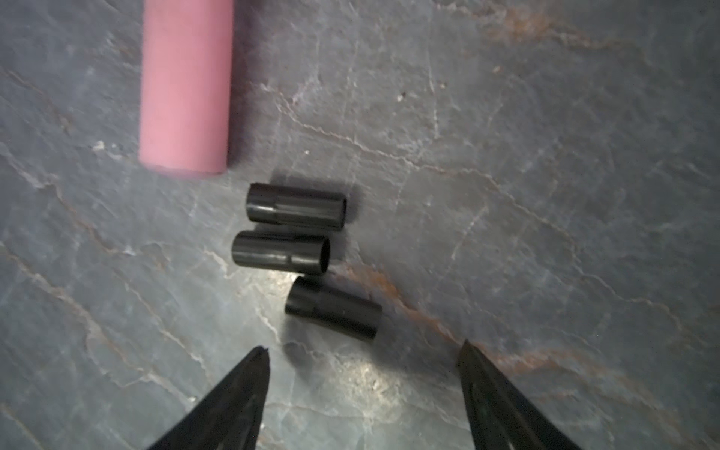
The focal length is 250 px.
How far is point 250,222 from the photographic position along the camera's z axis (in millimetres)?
101

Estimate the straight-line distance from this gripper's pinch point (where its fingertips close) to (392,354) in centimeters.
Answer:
1.2

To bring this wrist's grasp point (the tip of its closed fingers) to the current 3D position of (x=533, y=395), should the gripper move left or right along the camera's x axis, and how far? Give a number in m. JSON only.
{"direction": "right", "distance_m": 0.063}

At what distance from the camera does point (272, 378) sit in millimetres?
106

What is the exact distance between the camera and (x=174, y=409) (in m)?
0.114

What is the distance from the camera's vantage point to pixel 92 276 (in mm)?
113

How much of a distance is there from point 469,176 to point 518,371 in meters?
0.070

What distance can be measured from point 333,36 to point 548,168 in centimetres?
8.7

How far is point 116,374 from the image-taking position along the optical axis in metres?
0.116

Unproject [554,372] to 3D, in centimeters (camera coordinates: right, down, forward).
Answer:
(7.0, 5.3, 9.2)

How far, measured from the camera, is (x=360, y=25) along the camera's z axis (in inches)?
3.53

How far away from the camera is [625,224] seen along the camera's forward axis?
85 millimetres

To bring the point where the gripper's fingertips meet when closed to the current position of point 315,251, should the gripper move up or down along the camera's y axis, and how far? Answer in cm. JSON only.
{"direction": "up", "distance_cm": 4.0}

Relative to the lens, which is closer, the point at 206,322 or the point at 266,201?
the point at 266,201

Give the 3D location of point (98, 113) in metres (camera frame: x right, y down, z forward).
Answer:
(-0.110, -0.041, 0.105)

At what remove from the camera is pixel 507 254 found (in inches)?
3.56

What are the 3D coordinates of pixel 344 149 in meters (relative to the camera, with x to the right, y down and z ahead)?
(-0.006, -0.024, 0.094)

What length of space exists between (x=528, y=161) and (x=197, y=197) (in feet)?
0.415

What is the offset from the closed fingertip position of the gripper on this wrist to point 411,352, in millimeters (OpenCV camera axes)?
(19, -2, 3)

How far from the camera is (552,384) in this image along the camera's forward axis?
92 mm

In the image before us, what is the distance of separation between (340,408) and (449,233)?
0.261ft

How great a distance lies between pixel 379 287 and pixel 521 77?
8.4 cm

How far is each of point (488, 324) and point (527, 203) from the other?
43 millimetres
